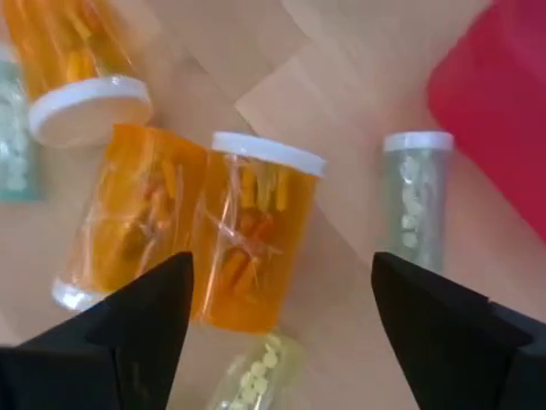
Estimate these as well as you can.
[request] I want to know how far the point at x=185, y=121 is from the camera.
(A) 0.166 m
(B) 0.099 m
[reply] A
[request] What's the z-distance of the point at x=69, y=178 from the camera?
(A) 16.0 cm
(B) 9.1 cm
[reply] A
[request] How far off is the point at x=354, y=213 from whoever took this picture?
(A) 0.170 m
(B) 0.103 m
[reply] A
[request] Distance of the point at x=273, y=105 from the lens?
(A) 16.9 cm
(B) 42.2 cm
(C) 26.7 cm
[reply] A
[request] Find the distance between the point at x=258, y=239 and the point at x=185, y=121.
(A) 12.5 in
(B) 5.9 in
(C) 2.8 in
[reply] C
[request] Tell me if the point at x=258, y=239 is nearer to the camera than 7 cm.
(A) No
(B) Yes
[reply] A
